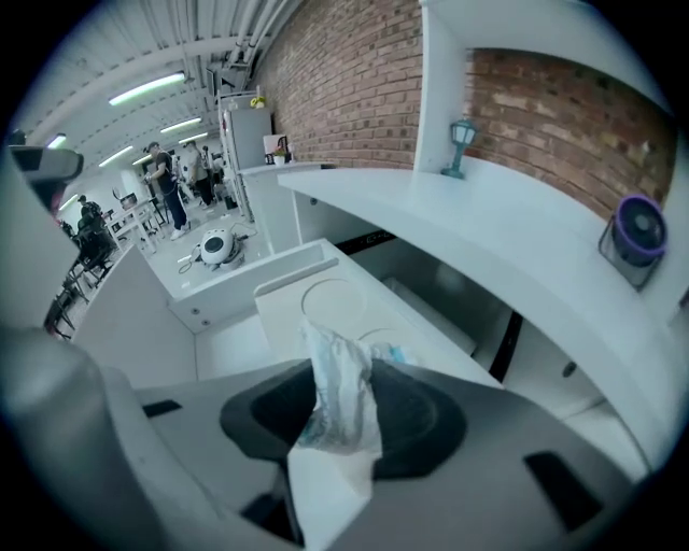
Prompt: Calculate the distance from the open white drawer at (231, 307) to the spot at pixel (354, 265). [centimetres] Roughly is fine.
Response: 22

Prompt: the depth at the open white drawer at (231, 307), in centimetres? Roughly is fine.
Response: 25

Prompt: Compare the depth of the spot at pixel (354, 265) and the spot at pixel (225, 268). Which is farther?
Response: spot at pixel (225, 268)

